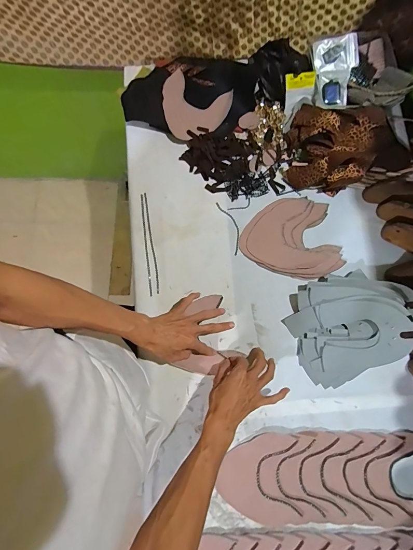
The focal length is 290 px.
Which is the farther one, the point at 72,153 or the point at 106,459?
the point at 72,153

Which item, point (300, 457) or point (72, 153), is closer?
point (300, 457)

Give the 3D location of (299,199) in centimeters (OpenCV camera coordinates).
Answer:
(21.5, -17.5, 68.1)

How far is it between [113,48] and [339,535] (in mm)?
1271

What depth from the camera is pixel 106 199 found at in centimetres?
155.1

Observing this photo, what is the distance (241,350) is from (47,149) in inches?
49.78

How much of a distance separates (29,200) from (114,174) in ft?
1.684

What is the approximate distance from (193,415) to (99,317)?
309mm

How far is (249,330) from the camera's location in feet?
2.079

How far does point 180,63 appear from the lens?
73.6 cm

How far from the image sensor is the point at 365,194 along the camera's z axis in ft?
2.249

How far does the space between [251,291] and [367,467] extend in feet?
1.374

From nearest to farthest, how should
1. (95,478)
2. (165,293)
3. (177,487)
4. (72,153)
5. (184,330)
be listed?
1. (95,478)
2. (177,487)
3. (184,330)
4. (165,293)
5. (72,153)

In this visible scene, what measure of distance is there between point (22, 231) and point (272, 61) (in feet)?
4.576

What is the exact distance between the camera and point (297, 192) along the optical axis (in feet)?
2.264

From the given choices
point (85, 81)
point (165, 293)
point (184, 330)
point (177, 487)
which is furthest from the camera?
point (85, 81)

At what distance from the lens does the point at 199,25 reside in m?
0.756

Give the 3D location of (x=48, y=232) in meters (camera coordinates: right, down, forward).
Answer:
(-0.801, -0.217, 1.486)

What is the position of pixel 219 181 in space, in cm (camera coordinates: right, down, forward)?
(3.0, -22.2, 69.5)

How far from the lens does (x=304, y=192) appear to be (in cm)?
69.7

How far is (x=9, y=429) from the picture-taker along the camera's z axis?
8.43 inches

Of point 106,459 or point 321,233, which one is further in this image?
point 321,233

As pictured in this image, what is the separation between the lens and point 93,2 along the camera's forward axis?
703mm
